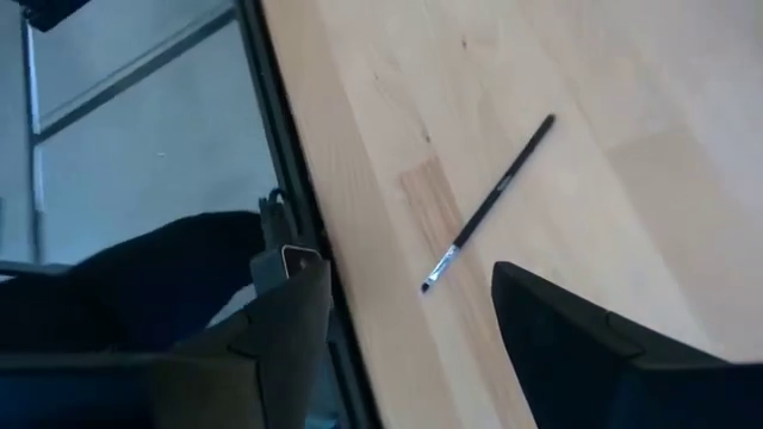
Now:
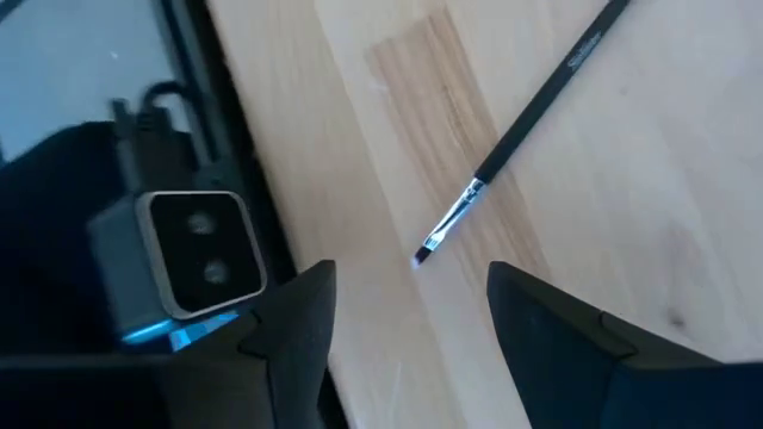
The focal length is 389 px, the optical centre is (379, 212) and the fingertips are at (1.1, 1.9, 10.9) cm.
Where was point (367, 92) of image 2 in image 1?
[394, 198]
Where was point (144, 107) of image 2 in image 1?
[272, 202]
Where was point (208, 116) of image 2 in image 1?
[298, 209]
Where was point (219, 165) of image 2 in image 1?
[303, 237]
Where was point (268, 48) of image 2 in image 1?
[338, 173]
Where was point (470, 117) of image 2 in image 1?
[450, 214]
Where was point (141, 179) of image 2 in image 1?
[273, 241]
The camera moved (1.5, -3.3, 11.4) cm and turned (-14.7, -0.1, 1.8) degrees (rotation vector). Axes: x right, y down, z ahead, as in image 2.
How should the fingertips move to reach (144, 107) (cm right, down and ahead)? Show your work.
In image 1: (272, 202)
Lens distortion: small
Corrected for the turn = (272, 202) rotated by (14.7, 0.1, -1.8) degrees = (267, 103)
Shift in x = 267 − 144 = 123 px
Pixels from centre = 267 − 379 = -112 px
Depth = (focal length × move right − pixels from centre × move ahead) ÷ shift = (389 × 1.5 − (-112) × 11.4) ÷ 123 = (583.5 − (-1276.8)) ÷ 123 = 1860.3 ÷ 123 = 15.1 cm
Right of the camera = (x − centre x) × depth ÷ focal length = (144 − 379) × 15.1 ÷ 389 = -9.1 cm
Down from the camera = (y − centre y) × depth ÷ focal length = (107 − 212) × 15.1 ÷ 389 = -4.1 cm
Offset = (right, down, depth) − fingertips = (-9.1, -4.1, 15.1) − (1.1, 1.9, 10.9) = (-10.2, -6.0, 4.2) cm
Is that point where the fingertips would close? no
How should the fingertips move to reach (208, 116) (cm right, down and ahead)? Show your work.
In image 1: (298, 209)
Lens distortion: small
Corrected for the turn = (298, 209) rotated by (14.7, 0.1, -1.8) degrees = (294, 109)
Shift in x = 294 − 208 = 86 px
Pixels from centre = 294 − 379 = -85 px
Depth = (focal length × move right − pixels from centre × move ahead) ÷ shift = (389 × 1.5 − (-85) × 11.4) ÷ 86 = (583.5 − (-969)) ÷ 86 = 1552.5 ÷ 86 = 18.1 cm
Right of the camera = (x − centre x) × depth ÷ focal length = (208 − 379) × 18.1 ÷ 389 = -8.0 cm
Down from the camera = (y − centre y) × depth ÷ focal length = (116 − 212) × 18.1 ÷ 389 = -4.5 cm
Offset = (right, down, depth) − fingertips = (-8.0, -4.5, 18.1) − (1.1, 1.9, 10.9) = (-9.1, -6.4, 7.2) cm
Is that point where the fingertips would close? no
